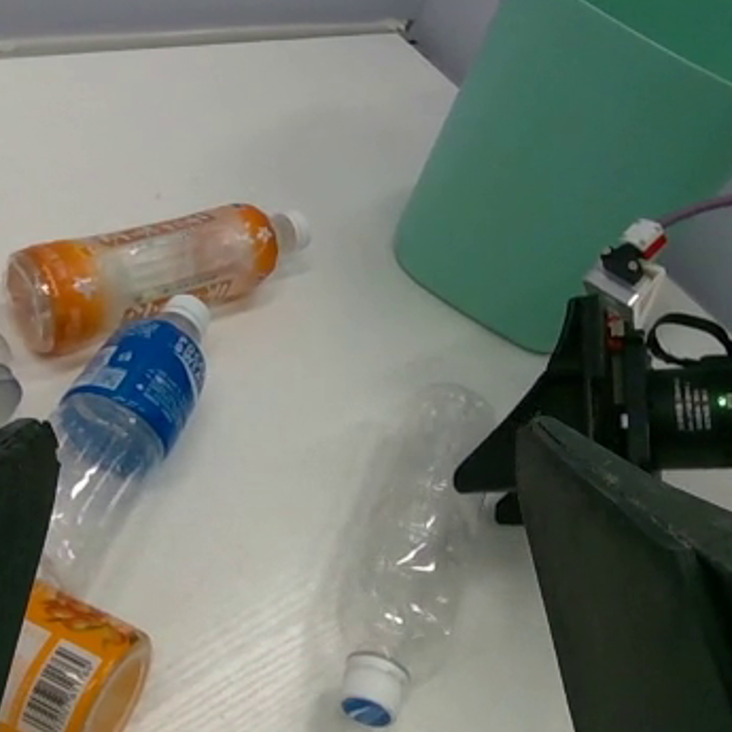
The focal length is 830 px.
**Question:** Tallying items from right to left across the image, does the white cap at column 376, row 682 get tallied before the orange juice bottle at column 73, row 289?
a) no
b) yes
**Answer:** b

**Question:** If the camera were level and pointing due north, would the orange juice bottle at column 73, row 289 be toward the east or west?
a) east
b) west
**Answer:** b

